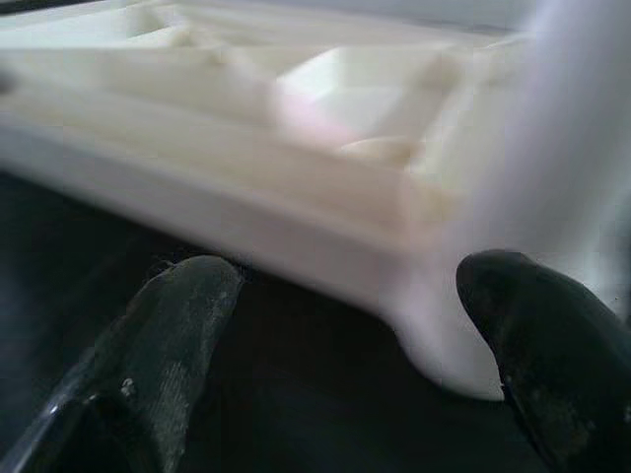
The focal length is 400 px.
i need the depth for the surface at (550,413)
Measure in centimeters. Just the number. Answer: 6.6
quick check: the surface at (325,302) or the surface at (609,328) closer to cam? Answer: surface at (609,328)
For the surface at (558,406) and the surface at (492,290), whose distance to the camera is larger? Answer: surface at (492,290)
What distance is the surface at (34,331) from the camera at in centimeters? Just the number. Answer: 17.5
